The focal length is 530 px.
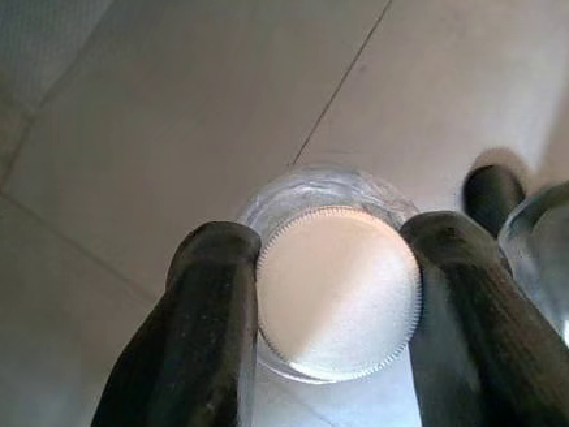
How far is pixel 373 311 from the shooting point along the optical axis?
0.087 meters

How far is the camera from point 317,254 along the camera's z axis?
88 mm

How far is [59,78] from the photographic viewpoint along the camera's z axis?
0.713 m

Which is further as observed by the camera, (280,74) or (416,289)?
(280,74)

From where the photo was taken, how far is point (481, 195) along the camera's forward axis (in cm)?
57.6

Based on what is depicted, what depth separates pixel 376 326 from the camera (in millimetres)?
88

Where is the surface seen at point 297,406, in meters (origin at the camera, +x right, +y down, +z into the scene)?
(0.017, 0.253, 0.695)

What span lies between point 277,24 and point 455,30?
0.662 feet

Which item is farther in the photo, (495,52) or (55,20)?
(55,20)

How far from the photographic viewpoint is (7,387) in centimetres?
86.3

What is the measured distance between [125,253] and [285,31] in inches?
14.25

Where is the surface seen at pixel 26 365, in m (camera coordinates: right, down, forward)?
(-0.404, 0.239, 0.842)

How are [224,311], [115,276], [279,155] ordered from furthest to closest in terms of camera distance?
[115,276], [279,155], [224,311]

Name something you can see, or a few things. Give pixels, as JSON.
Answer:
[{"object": "clear white-capped bottle", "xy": [331, 292]}]

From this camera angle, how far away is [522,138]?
582 millimetres

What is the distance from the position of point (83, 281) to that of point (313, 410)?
0.369 meters

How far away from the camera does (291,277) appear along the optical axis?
3.48 inches

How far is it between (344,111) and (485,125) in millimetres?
158
